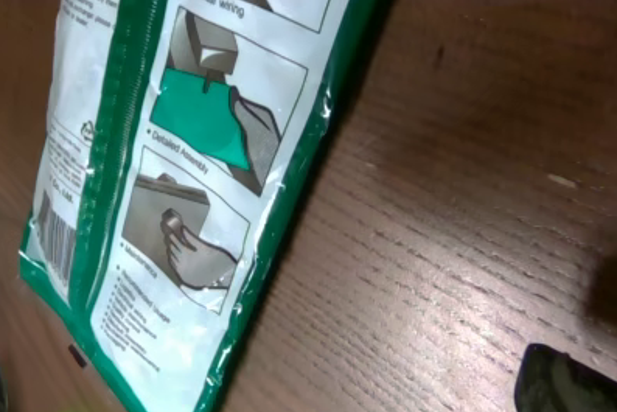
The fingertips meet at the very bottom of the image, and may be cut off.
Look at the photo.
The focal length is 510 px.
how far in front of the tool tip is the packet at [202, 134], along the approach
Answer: approx. 0.080 metres
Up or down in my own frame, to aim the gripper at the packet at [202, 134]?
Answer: up
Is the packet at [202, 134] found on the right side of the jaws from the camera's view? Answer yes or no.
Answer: no
